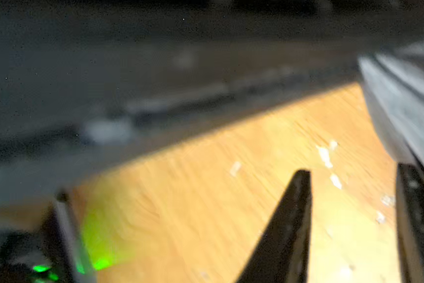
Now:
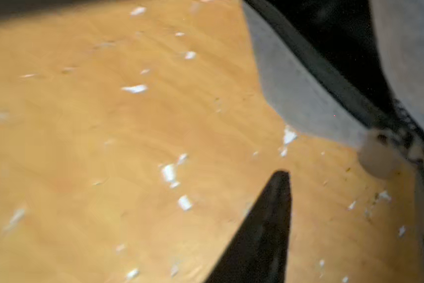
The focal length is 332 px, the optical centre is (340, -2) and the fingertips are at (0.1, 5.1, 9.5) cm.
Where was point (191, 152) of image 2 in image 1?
[340, 142]
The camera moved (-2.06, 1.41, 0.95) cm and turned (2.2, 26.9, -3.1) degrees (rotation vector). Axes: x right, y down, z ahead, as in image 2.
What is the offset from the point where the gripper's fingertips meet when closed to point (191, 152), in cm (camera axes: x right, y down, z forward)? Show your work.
Match in image 1: (340, 142)
Lens distortion: small
Corrected for the turn = (340, 142) rotated by (-2.2, -26.9, 3.1) degrees = (160, 173)
Disparity in x = 160 - 191 = -31 px
Pixels from centre = 160 - 340 = -180 px
Depth = (focal length × move right - pixels from centre × move ahead) / disparity = (332 × (-2.06) - (-180) × 0.95) / (-31) = (-683.92 - (-171)) / (-31) = -512.92 / (-31) = 16.5 cm
Right of the camera ≈ -7.4 cm
Down from the camera ≈ 7.2 cm
From the fingertips = (right, down, depth) - fingertips = (-7.4, 7.2, 16.5) - (0.1, 5.1, 9.5) = (-7.5, 2.1, 7.0) cm
Would closing now pinch that exact spot? no
